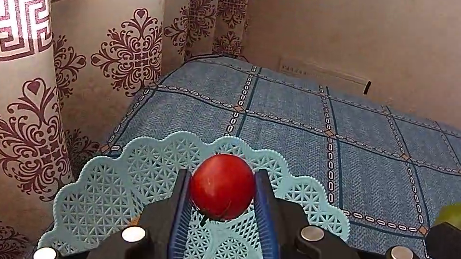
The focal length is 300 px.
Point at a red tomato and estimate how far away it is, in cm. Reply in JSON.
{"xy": [222, 188], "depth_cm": 10.9}
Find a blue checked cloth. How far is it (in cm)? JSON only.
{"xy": [385, 166], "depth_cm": 34.5}
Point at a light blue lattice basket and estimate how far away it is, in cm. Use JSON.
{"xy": [112, 190], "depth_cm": 22.2}
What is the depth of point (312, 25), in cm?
116.1
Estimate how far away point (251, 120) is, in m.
0.379
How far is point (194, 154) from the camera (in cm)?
26.0
